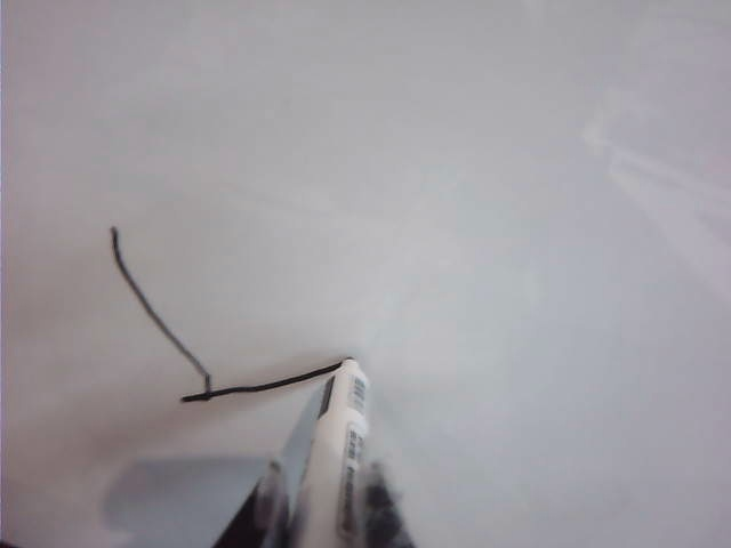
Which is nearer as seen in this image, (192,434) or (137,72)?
(137,72)

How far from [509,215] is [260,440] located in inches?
5.58

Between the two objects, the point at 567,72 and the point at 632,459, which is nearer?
the point at 567,72

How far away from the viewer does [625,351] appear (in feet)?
0.577

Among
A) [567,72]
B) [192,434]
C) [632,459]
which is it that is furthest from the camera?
[192,434]

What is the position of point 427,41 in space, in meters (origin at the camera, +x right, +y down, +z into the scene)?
(0.016, -0.066, 0.148)

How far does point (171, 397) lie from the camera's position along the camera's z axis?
224 millimetres

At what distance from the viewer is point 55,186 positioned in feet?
0.631

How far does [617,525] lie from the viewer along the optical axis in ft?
0.681

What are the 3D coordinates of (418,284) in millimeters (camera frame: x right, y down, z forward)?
(16, 4, 180)

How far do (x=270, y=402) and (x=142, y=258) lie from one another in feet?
0.250

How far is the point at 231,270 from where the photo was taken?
0.192 metres

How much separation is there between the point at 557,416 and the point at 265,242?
124 mm

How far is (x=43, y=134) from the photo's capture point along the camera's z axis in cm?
18.4

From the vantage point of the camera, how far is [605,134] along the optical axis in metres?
0.149

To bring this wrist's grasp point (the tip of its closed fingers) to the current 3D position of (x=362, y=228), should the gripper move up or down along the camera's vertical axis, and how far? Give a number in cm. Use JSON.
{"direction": "up", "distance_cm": 5.2}

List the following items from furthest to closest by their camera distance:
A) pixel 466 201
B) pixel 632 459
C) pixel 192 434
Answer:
pixel 192 434
pixel 632 459
pixel 466 201

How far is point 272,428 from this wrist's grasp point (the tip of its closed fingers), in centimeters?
13.2

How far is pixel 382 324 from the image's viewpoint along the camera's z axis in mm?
189

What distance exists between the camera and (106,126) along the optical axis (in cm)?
17.8

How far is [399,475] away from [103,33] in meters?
0.195

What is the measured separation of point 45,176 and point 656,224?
0.209m

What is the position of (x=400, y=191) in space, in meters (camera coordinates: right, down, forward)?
(0.009, -0.026, 0.167)

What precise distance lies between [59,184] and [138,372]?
8.2cm

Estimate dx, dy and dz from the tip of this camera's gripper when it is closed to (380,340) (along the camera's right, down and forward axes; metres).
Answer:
(0.012, -0.012, 0.096)

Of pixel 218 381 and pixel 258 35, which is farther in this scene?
pixel 218 381

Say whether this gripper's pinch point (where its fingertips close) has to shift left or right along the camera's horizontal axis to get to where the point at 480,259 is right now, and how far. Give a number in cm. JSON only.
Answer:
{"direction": "right", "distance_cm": 4.5}
